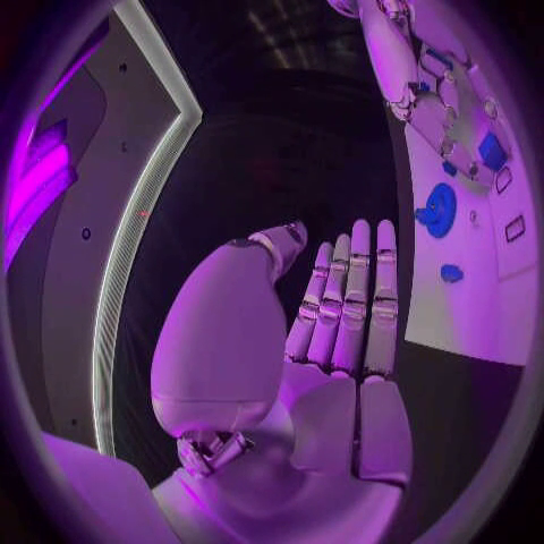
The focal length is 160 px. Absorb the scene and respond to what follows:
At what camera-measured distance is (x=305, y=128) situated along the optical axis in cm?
101.2

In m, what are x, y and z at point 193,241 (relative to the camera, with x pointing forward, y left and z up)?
(0.925, 0.530, 0.149)

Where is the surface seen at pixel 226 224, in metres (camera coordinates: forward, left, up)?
(0.914, 0.299, 0.225)

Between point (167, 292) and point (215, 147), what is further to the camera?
point (215, 147)

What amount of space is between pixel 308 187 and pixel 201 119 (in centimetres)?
170.7

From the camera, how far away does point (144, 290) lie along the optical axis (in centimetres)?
89.7

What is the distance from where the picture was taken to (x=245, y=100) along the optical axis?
4.265ft

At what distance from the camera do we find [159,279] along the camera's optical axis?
0.90m

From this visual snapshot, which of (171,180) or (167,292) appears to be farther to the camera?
(171,180)

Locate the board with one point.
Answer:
(476, 307)

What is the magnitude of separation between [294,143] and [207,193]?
697 mm

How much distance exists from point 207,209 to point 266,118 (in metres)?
0.88

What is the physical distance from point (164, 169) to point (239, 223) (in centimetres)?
106.2

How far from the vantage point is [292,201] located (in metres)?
0.87

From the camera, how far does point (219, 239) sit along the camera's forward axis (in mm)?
893

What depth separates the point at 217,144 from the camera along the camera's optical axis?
1.19 metres

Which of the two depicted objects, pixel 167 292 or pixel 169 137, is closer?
pixel 167 292

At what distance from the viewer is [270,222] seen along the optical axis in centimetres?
85.6
